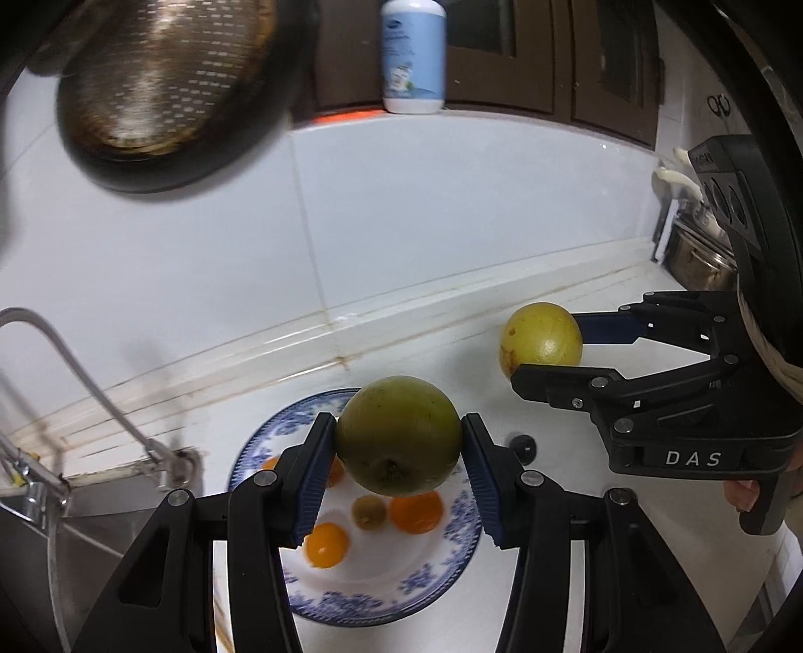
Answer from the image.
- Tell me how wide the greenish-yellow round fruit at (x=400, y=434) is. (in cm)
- roughly 4.4cm
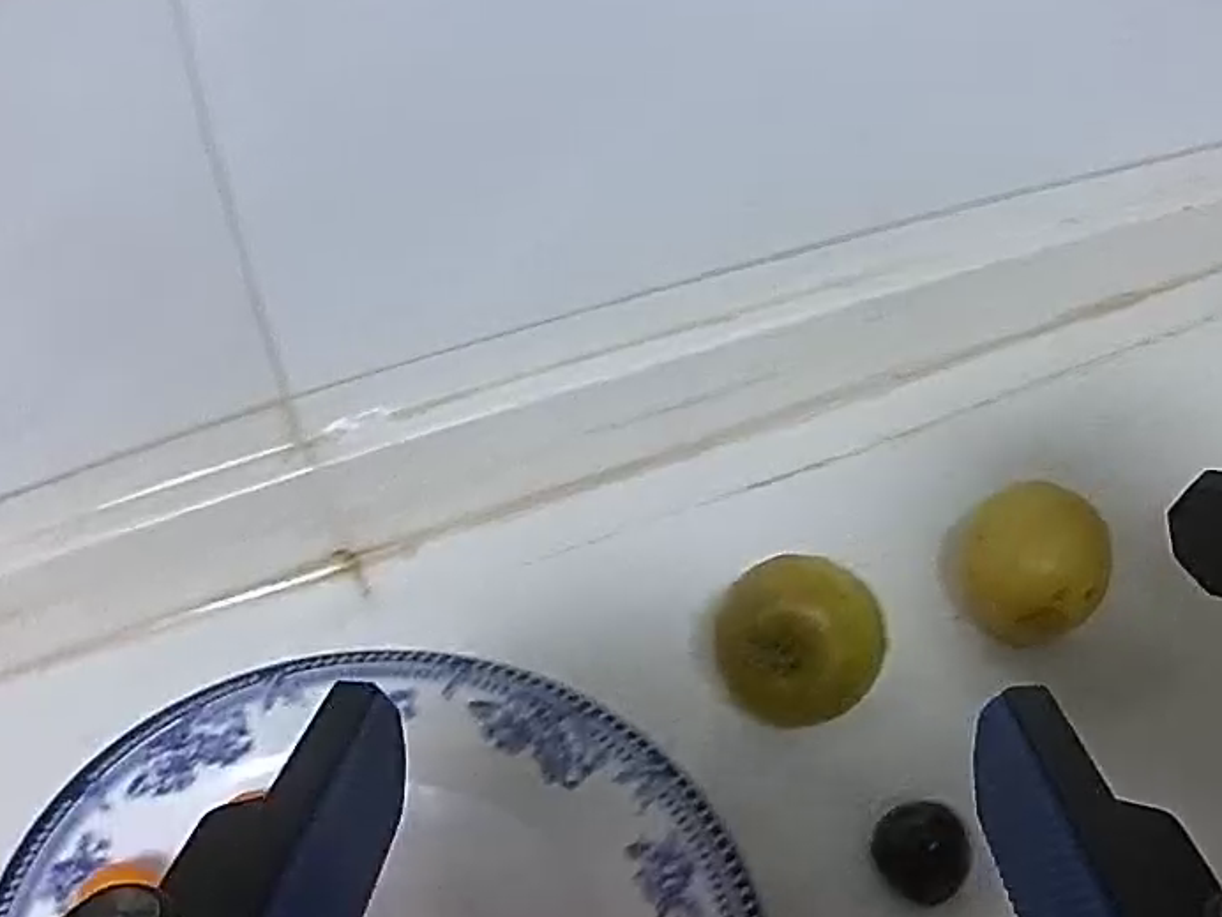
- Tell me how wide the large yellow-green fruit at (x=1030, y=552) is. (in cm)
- roughly 4.9cm
